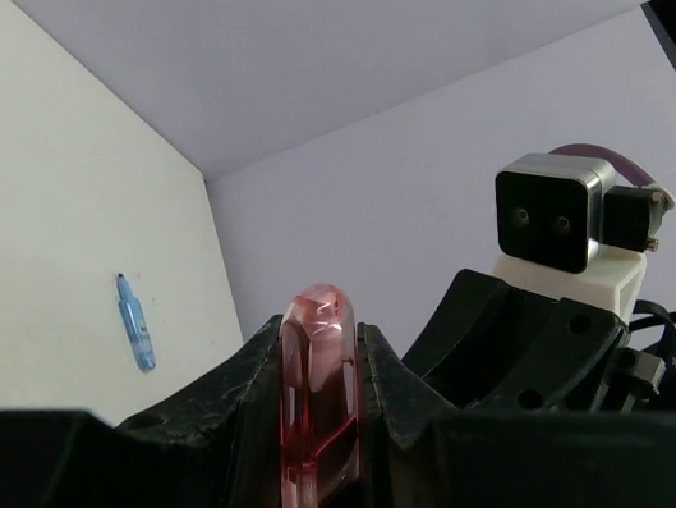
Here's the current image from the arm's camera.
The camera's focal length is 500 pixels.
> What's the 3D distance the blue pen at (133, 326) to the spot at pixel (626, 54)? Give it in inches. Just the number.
36.2
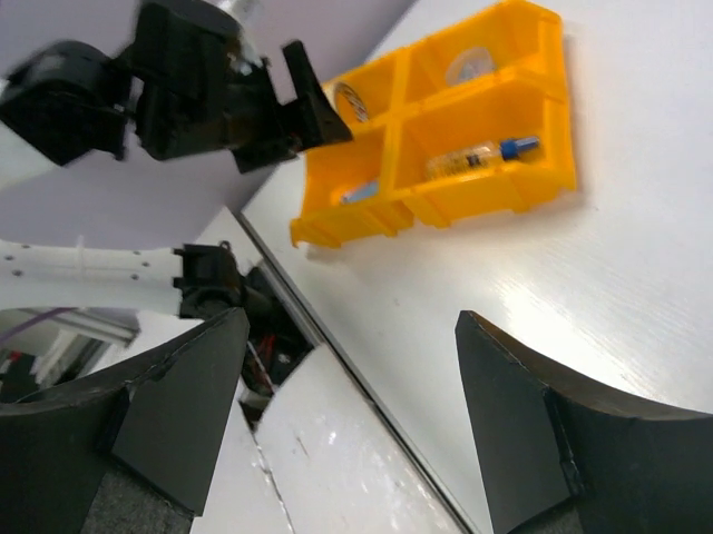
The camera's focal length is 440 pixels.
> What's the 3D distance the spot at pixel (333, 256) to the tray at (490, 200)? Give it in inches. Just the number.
9.0
